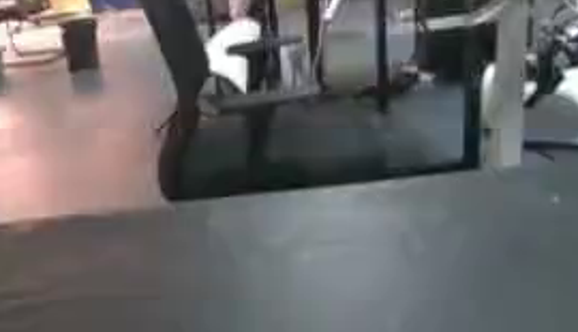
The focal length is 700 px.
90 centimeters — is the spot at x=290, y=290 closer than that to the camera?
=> yes
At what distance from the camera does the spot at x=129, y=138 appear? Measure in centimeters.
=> 362.8 centimeters or so.
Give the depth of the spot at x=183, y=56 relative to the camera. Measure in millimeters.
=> About 1656 millimeters.
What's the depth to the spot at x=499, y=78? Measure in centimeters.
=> Roughly 170.4 centimeters.
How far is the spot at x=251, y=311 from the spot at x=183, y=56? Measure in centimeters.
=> Approximately 129.2 centimeters.
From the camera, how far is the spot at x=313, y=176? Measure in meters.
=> I'd say 1.669 meters.
